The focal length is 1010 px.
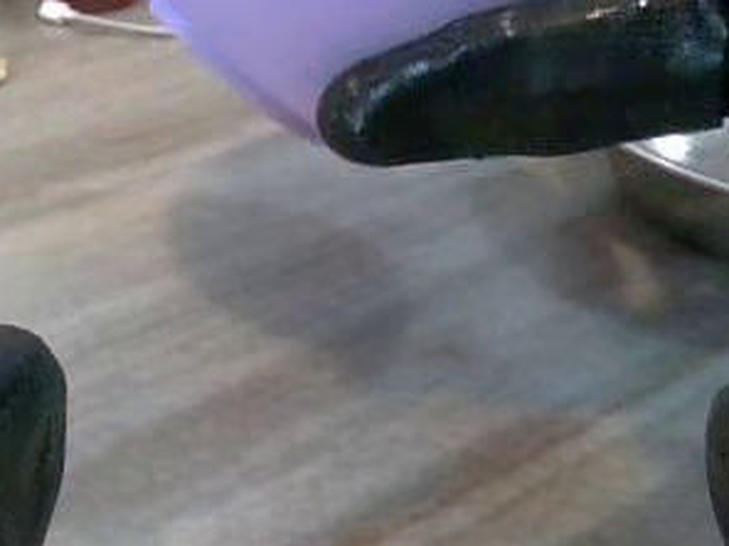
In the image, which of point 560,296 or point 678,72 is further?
point 560,296

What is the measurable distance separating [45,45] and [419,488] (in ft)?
1.029

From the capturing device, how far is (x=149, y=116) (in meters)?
0.354

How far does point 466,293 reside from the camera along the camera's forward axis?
0.247m

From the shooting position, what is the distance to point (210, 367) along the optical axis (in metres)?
0.220

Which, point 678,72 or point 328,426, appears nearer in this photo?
point 678,72

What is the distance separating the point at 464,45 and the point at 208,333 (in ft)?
0.339

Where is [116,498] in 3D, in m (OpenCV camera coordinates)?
(-0.046, 0.042, 0.183)

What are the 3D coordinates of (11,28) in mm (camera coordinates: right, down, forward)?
(-158, -110, 447)

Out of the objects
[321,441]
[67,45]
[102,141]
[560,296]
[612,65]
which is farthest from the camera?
[67,45]

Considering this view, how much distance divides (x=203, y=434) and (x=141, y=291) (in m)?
0.061

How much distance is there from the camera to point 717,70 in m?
0.157

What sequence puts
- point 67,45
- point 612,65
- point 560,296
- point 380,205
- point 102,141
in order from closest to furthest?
point 612,65
point 560,296
point 380,205
point 102,141
point 67,45

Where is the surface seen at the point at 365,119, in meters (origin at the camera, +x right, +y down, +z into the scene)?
(0.000, -0.025, 0.164)

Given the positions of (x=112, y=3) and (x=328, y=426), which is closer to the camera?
(x=328, y=426)

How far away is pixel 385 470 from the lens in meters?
0.191

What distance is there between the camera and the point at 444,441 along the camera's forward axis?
198 mm

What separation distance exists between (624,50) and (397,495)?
0.087 meters

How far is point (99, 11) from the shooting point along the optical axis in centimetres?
46.8

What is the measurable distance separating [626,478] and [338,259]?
0.331 feet

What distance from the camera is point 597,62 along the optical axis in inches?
6.12

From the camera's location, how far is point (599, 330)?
0.764 ft

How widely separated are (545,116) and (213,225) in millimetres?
139
